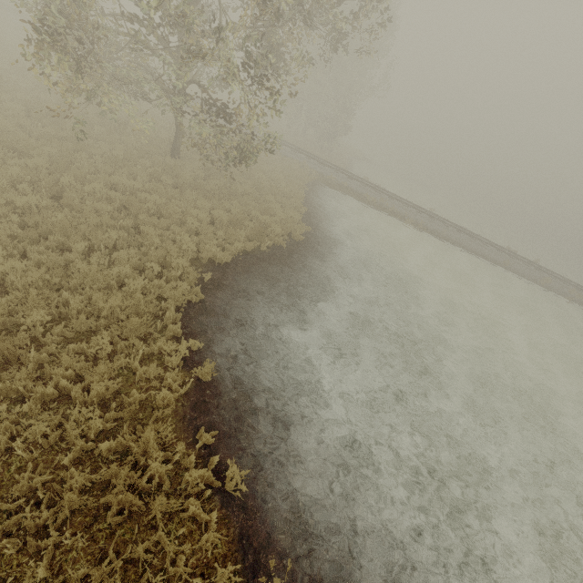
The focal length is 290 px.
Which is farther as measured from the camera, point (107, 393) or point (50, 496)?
point (107, 393)

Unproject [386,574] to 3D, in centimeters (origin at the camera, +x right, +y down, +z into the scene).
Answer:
(166, 494, 509)

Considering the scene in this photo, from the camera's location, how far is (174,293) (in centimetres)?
766

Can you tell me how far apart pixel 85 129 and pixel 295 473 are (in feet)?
54.2

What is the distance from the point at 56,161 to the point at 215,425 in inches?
442

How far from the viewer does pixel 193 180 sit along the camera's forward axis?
12812 millimetres

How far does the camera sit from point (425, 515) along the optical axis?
6.25 m

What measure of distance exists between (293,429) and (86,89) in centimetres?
1258

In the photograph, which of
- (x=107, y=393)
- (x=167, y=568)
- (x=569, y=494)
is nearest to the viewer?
(x=167, y=568)

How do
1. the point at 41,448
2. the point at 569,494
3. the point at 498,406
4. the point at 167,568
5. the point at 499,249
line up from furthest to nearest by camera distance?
the point at 499,249 → the point at 498,406 → the point at 569,494 → the point at 41,448 → the point at 167,568

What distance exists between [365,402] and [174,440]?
5.06 meters

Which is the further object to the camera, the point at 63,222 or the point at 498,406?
the point at 498,406

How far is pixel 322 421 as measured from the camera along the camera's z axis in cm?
697

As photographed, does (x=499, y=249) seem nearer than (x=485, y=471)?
No

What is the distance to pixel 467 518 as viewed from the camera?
661cm

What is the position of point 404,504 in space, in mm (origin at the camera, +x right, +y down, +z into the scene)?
(2405, 4546, 6230)

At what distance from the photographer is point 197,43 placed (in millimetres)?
9555

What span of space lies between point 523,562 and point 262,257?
10799mm

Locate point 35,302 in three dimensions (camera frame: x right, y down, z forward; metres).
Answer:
(-5.15, 0.23, 5.88)

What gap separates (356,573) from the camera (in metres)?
4.91

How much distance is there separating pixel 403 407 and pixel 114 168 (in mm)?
13503

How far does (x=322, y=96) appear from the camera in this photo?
31859 millimetres
